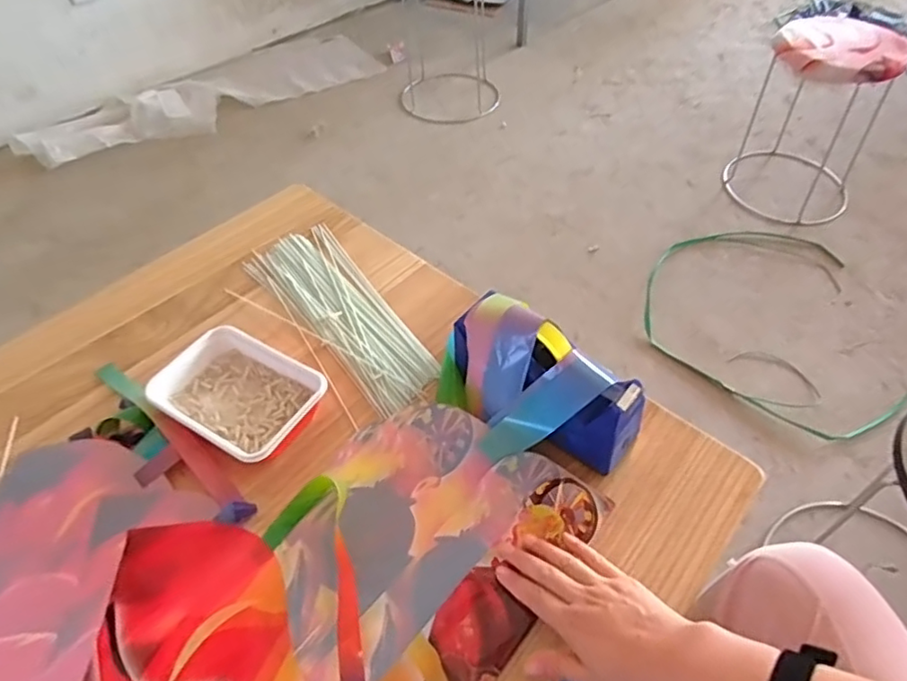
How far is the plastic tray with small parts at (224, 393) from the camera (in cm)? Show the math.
Edges: (177, 356), (294, 430)
Real size ≈ 14.9 cm
Size in pixels = sqrt((294 - 177)^2 + (430 - 356)^2) = 138 px
Focal length ≈ 600 px
Distance = focal length * real size / size in pixels = 600 * 14.9 / 138 = 64.8 cm
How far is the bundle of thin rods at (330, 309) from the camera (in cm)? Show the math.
Edges: (276, 241), (423, 398)
Real size ≈ 26.9 cm
Size in pixels = sqrt((423 - 276)^2 + (398 - 241)^2) = 215 px
Distance = focal length * real size / size in pixels = 600 * 26.9 / 215 = 75.1 cm
